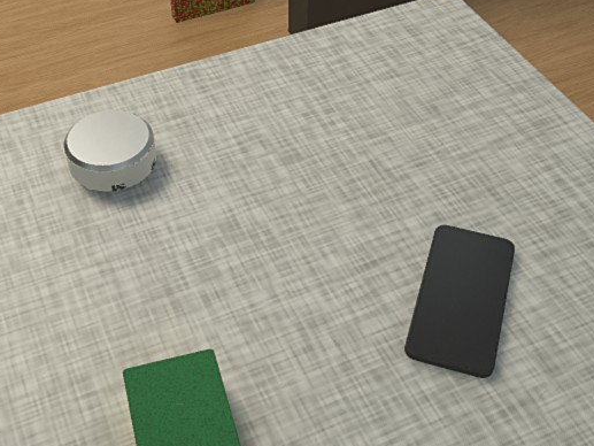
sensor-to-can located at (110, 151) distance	75 centimetres
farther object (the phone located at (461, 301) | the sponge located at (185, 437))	The phone
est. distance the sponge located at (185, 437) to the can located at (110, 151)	31 centimetres
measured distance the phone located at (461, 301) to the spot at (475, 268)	4 centimetres
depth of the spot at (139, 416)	57 centimetres
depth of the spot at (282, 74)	89 centimetres
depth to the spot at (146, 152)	76 centimetres
